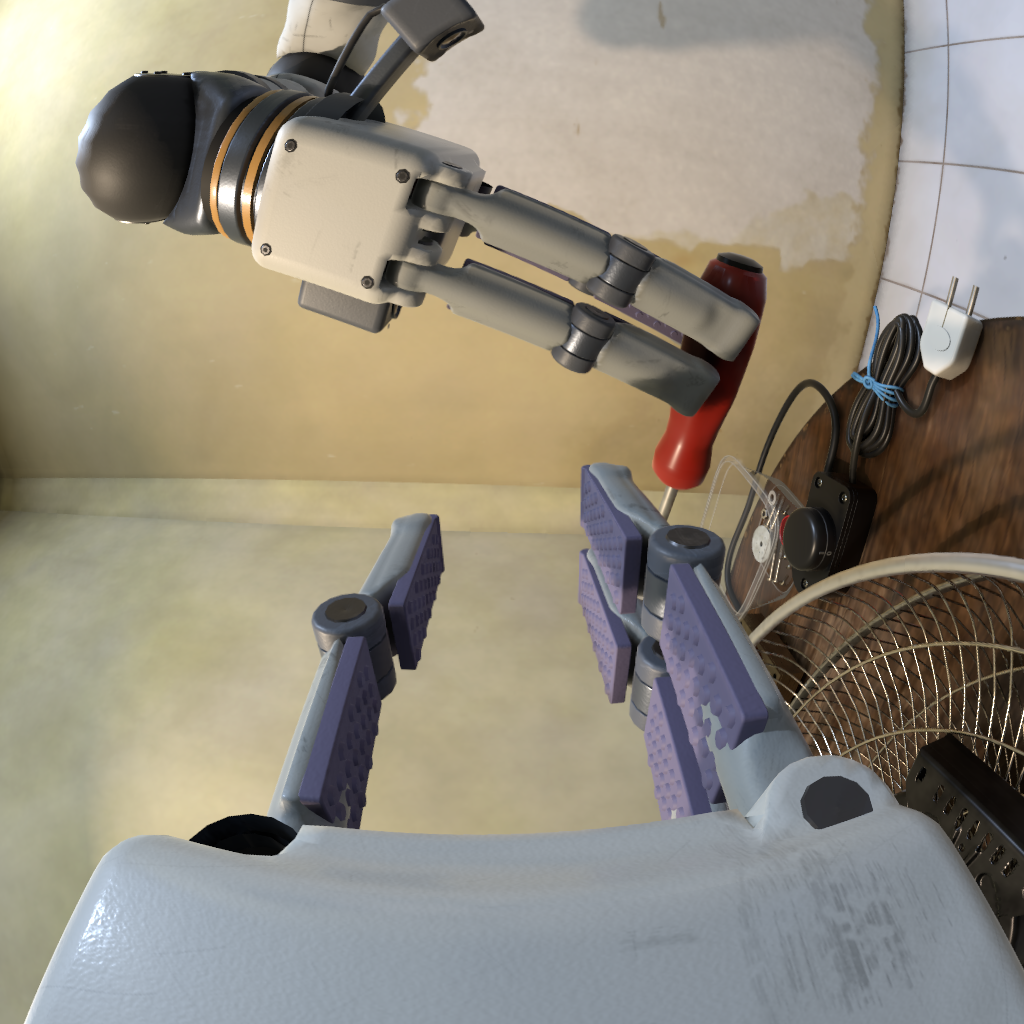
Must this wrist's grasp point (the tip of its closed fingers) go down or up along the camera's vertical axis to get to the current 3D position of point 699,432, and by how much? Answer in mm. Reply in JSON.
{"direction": "up", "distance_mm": 47}

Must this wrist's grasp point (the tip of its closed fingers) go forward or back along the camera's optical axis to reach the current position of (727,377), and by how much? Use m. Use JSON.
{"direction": "forward", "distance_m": 0.043}

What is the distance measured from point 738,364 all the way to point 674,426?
0.039 m

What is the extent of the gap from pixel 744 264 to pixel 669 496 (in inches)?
4.36

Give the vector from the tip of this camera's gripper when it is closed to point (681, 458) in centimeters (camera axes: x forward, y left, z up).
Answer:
(7.1, -7.1, 3.7)

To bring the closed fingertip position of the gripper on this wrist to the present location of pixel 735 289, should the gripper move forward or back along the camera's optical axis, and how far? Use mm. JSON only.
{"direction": "forward", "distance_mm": 21}

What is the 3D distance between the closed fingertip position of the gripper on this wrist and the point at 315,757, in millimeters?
77

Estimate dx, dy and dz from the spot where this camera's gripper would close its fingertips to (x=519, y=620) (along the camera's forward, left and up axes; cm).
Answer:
(79.2, -1.4, -18.8)

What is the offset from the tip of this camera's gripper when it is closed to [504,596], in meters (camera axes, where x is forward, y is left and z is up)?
(0.844, 0.015, -0.151)

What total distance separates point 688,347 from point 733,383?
22 mm

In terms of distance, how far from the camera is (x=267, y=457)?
43.48 inches

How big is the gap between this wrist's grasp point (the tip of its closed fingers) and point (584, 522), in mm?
24

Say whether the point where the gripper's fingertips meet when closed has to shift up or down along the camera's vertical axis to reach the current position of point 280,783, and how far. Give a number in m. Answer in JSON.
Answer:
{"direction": "down", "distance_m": 0.024}

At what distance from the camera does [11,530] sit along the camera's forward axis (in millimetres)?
990

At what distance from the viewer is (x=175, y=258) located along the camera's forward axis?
32.21 inches

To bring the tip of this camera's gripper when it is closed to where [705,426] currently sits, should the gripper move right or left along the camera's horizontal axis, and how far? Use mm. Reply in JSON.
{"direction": "right", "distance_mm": 78}

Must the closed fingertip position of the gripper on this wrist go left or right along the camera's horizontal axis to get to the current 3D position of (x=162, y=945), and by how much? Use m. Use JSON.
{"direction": "left", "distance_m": 0.026}

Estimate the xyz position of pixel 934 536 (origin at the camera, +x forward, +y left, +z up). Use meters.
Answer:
(0.245, -0.275, -0.016)

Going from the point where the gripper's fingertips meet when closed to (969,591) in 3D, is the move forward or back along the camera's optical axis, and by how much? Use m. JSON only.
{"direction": "forward", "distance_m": 0.081}

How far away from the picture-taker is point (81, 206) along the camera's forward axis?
0.701 metres
